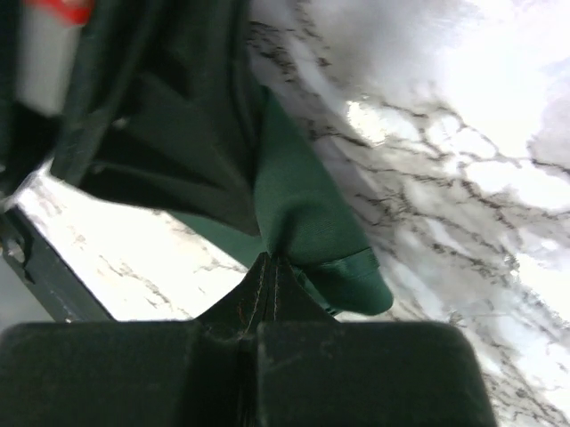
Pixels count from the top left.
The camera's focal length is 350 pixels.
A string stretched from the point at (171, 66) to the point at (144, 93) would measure 18 mm.
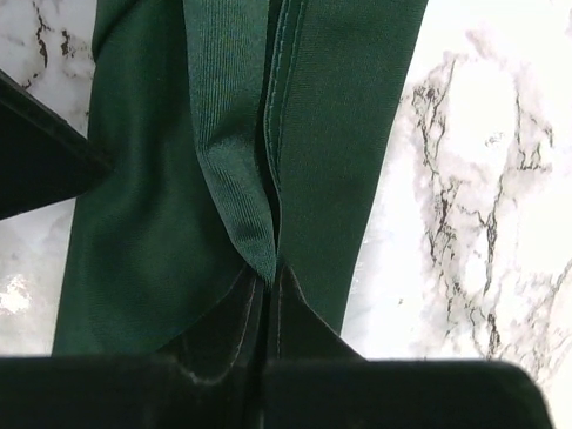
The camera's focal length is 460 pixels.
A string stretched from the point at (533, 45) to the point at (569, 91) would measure 22 mm.
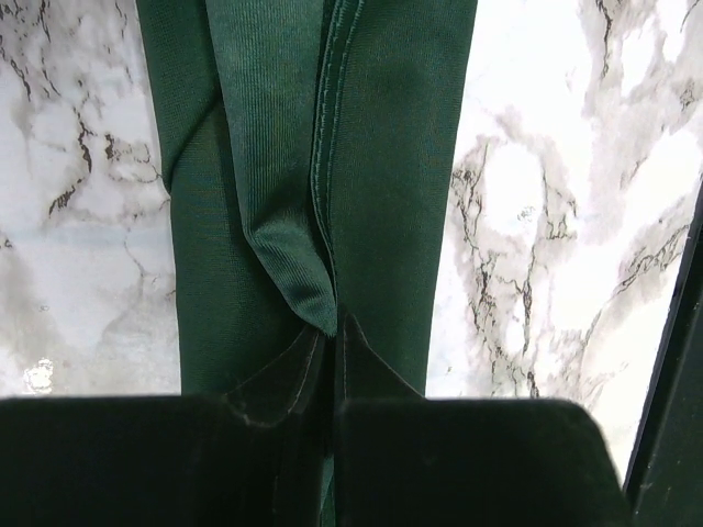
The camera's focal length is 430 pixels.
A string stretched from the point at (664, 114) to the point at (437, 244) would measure 108 mm.
